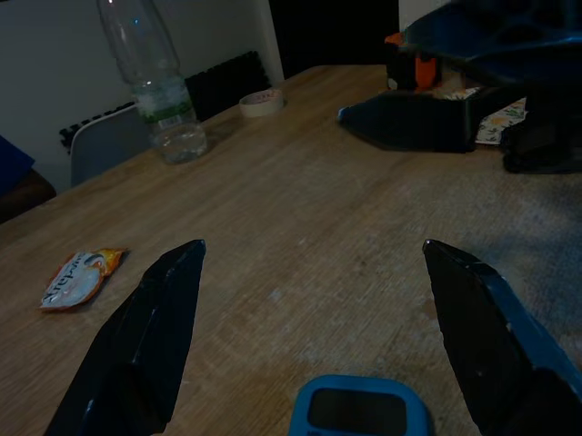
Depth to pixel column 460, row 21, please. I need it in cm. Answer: 9.6 cm from the camera.
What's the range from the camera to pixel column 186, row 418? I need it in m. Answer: It's 0.226 m away.
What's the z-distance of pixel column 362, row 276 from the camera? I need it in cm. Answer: 29.4 cm, roughly.
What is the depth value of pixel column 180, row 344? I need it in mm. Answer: Depth: 84 mm.
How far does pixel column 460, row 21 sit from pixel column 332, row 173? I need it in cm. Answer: That's roughly 34.9 cm.
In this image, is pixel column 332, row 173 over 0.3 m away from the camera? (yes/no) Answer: Yes.
